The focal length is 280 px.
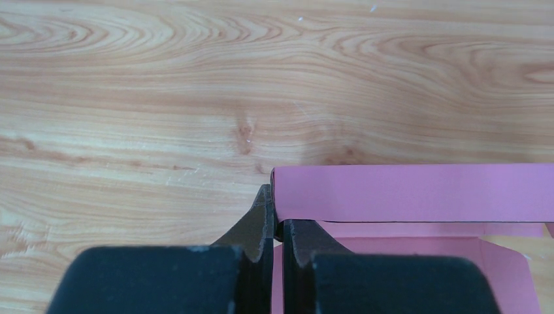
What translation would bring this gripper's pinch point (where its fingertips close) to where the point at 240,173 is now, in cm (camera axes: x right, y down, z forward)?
(-3.5, -0.6, 9.7)

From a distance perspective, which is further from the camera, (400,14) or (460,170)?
(400,14)

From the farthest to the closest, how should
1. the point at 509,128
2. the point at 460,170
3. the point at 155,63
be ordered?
the point at 155,63
the point at 509,128
the point at 460,170

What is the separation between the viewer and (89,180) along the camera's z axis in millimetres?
259

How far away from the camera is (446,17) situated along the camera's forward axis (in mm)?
241

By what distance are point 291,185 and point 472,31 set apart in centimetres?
23.8

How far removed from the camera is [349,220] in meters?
0.10

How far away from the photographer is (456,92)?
235 mm

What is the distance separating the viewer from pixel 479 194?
10.1 centimetres

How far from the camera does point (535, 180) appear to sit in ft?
0.34

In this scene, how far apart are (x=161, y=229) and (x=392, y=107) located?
0.745 feet

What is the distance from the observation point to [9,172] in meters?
0.27

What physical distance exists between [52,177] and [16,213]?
1.88 inches

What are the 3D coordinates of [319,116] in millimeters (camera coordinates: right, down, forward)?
(32, -37, 244)

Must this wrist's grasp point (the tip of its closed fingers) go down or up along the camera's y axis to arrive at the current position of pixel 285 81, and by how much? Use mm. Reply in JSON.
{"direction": "up", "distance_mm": 86}

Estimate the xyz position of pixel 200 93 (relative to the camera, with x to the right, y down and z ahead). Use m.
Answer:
(-0.074, -0.060, 0.256)

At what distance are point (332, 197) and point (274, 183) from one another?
22 mm

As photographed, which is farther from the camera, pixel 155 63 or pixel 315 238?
pixel 155 63

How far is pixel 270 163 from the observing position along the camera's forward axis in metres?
0.24

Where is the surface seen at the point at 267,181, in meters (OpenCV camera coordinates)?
(-0.013, 0.019, 0.243)

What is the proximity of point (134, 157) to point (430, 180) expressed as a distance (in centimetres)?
24.3

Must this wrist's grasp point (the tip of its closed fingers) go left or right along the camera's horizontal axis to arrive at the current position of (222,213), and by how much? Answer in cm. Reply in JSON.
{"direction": "left", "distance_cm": 5.0}

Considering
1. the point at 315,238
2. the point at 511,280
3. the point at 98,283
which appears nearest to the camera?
the point at 98,283

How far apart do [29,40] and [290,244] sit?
1.156 feet

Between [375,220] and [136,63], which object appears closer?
[375,220]

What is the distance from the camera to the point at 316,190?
0.345 feet

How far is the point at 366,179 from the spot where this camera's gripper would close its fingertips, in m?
0.06
